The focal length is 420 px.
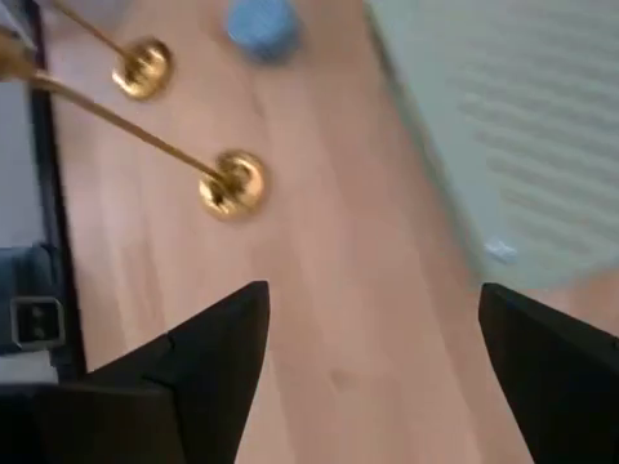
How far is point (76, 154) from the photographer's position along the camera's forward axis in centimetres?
45.9

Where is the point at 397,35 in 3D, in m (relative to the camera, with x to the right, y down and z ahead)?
(0.047, -0.104, 0.218)

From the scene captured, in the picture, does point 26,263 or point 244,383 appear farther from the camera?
point 26,263

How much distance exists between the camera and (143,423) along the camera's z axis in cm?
5.2

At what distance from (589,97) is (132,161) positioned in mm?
396

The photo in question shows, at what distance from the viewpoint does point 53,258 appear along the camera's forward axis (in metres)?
0.441

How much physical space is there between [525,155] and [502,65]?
0.048 m

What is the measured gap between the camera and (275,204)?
37.6cm

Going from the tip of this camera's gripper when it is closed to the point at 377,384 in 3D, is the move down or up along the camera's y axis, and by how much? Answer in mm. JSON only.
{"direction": "down", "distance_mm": 102}

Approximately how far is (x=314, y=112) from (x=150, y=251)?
20.3 cm

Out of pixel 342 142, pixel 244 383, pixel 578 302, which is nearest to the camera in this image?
pixel 244 383

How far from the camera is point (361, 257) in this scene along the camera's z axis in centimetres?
34.4

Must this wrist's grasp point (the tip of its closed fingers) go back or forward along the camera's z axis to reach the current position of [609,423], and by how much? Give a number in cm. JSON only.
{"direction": "back", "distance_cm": 4.8}

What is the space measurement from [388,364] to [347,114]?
0.214m

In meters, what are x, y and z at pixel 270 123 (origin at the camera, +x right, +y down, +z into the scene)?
(-0.035, -0.101, 0.390)

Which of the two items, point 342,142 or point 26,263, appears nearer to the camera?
point 342,142

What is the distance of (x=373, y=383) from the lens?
1.071 feet

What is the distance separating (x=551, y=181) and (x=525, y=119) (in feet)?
0.106

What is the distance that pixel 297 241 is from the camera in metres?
0.364

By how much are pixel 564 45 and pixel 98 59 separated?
0.458 meters

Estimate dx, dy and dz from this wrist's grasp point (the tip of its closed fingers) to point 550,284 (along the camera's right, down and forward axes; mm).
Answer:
(88, 5, 69)

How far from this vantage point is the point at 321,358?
0.342 metres

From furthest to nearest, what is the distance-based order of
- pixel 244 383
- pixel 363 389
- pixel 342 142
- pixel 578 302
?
pixel 342 142
pixel 363 389
pixel 578 302
pixel 244 383

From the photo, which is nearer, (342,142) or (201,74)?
(342,142)

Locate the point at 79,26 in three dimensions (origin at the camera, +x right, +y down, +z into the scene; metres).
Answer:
(-0.258, -0.232, 0.487)

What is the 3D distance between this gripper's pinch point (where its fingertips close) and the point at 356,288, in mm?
237

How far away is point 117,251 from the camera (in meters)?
0.422
